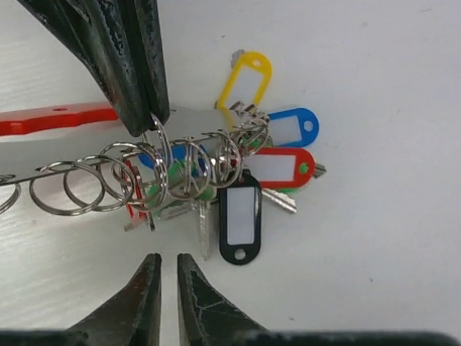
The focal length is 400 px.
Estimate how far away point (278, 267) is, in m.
0.21
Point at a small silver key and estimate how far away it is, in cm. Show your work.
Pixel: (282, 200)
Edges: (263, 188), (296, 208)
Size in the image = √((296 − 263)² + (208 − 188)²) = 39 px
Physical size ≈ 2.1 cm
Distance from the camera = focal length × physical size ÷ size in the image = 400 × 2.1 ÷ 39 = 21.5 cm
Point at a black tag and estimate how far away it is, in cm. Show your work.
Pixel: (240, 200)
Edges: (220, 217), (260, 217)
Size in the image = 260 − 220 = 40 px
Physical size ≈ 2.1 cm
Distance from the camera = focal length × physical size ÷ size in the image = 400 × 2.1 ÷ 40 = 21.0 cm
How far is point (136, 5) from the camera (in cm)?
9.6
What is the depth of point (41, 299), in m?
0.20
